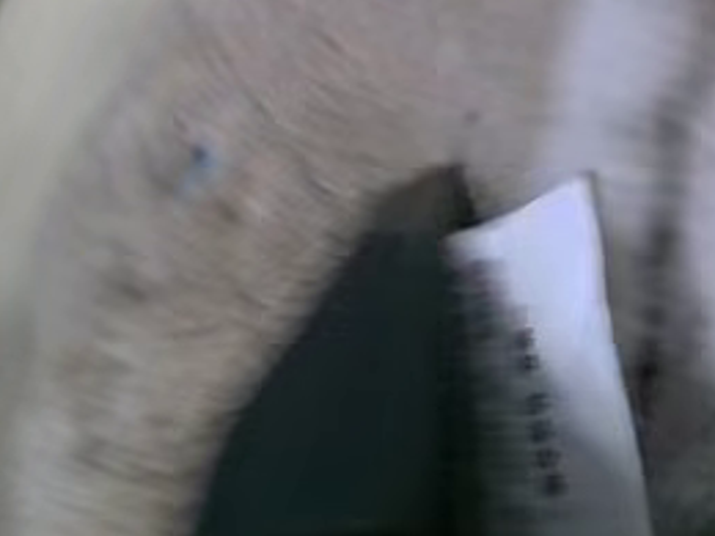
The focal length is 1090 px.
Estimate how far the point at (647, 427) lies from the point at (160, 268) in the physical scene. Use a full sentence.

Taking depth into account, the point at (160, 268) and the point at (647, 427) are 63 mm apart.

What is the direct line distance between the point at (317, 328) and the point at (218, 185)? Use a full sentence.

In the real scene, the point at (317, 328) and the point at (218, 185) are separated by 46 mm, point to point.

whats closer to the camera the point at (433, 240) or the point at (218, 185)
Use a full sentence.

Between the point at (433, 240) and the point at (218, 185), the lens is nearest to the point at (433, 240).

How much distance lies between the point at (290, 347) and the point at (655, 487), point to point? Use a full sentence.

Between the point at (290, 347) and the point at (655, 487), the distance is 27 mm.

